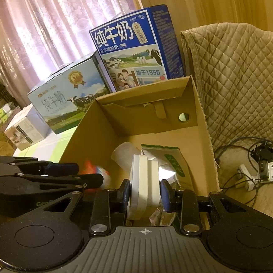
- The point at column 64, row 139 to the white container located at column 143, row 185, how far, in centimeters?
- About 47 centimeters.
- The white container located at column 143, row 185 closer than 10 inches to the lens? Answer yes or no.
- Yes.
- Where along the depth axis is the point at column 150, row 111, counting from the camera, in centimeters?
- About 33 centimeters.
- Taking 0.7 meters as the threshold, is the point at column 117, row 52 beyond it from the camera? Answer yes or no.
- No.
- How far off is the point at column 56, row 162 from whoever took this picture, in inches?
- About 18 inches.
